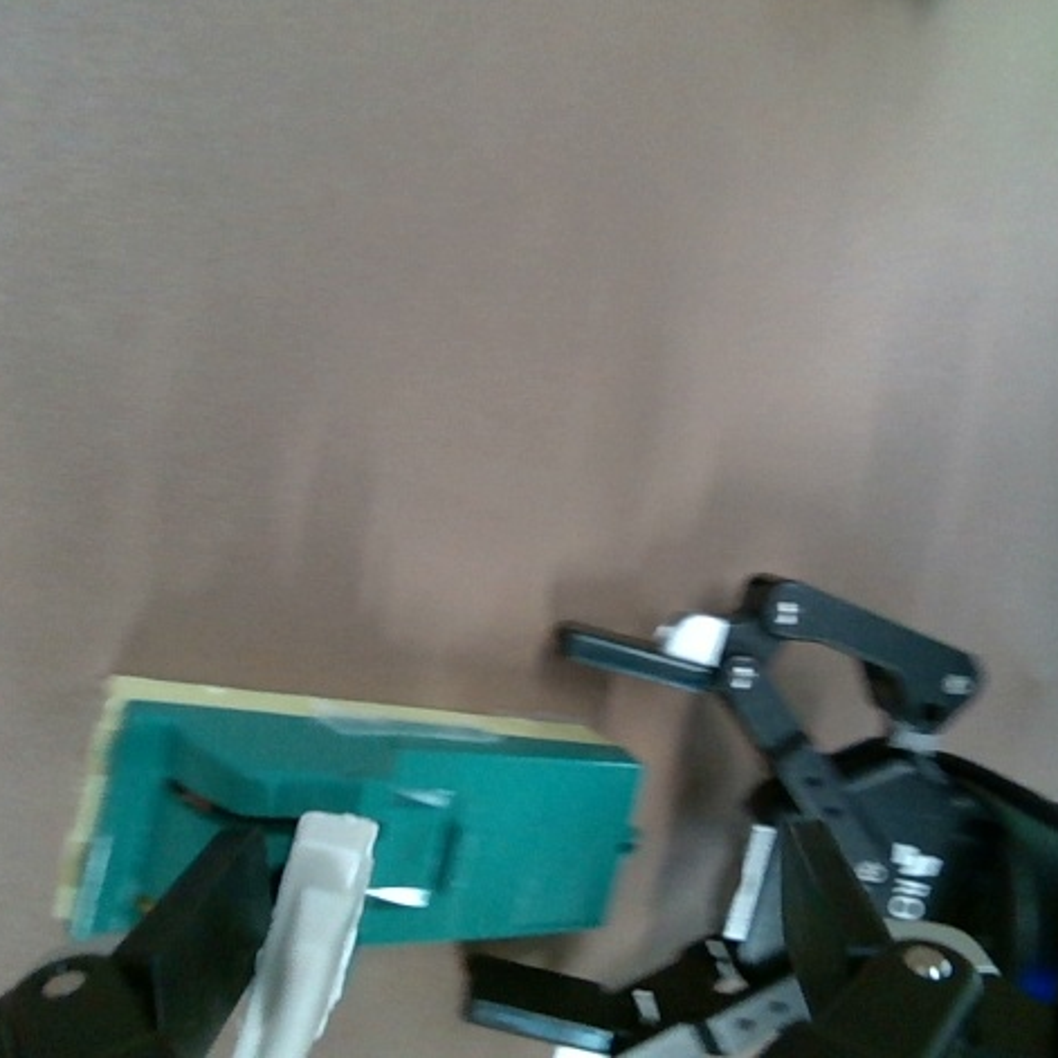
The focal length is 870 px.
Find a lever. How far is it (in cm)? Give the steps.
Pixel: (313, 949)
Endpoints: (271, 928), (350, 953)
Span in pixels = sqrt((350 - 271)^2 + (953 - 928)^2) = 83 px
True span: about 1.3 cm
Depth = focal length * true span / span in pixels = 870 * 1.3 / 83 = 13.6 cm
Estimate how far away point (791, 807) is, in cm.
20.5
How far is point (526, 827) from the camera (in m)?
0.195
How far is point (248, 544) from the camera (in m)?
0.187
